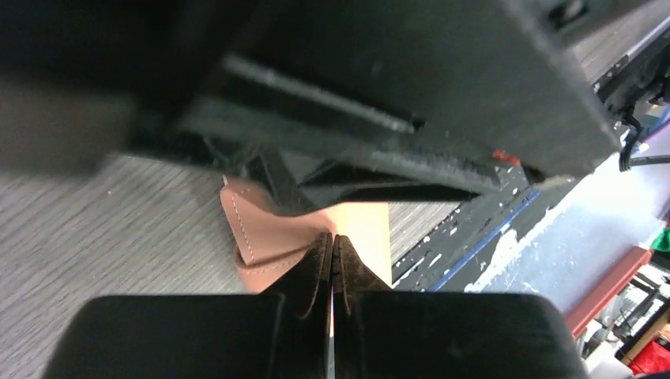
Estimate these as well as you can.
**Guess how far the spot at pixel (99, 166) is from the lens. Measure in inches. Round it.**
5 in or so.

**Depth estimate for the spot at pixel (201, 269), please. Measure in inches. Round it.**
It's about 6 in away.

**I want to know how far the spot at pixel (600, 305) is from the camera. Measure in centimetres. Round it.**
55 cm, roughly.

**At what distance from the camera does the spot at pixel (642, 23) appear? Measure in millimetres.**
That's 255 mm.

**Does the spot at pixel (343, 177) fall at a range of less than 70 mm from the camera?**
No.

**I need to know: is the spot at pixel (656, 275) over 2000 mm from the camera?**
Yes.

